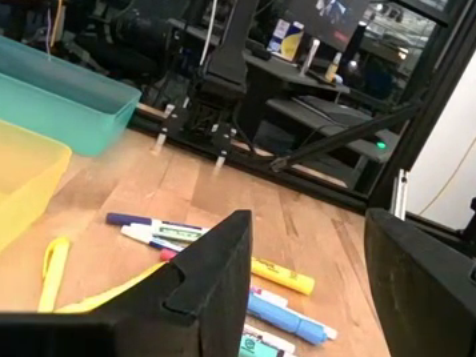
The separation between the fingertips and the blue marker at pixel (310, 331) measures 324 mm.
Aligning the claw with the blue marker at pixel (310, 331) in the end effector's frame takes 26 mm to the right and 234 mm down.
